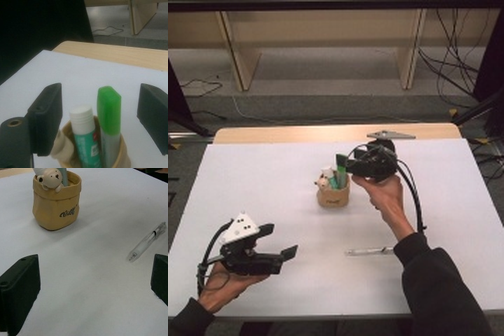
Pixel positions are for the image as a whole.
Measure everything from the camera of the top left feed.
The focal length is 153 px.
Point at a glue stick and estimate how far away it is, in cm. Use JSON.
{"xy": [85, 134], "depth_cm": 16.1}
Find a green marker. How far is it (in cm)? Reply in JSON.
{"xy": [108, 120], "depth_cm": 13.6}
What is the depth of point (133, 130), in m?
0.235
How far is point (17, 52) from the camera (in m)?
0.777
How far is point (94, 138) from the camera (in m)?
0.164
